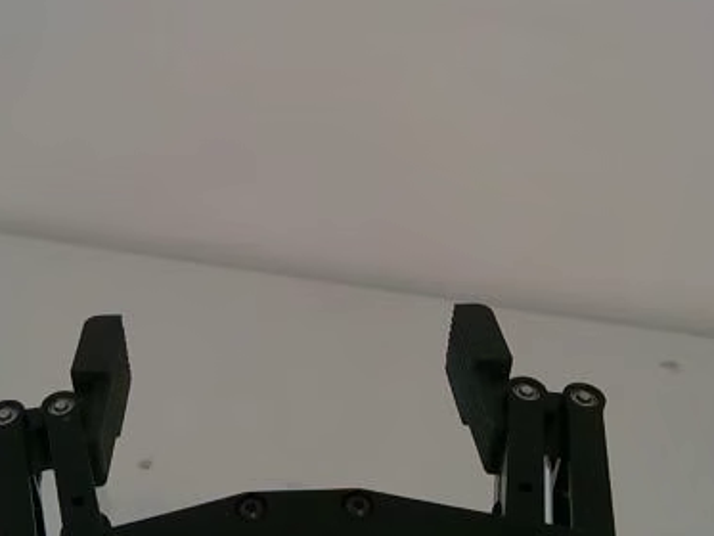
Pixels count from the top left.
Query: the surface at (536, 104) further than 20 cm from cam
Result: yes
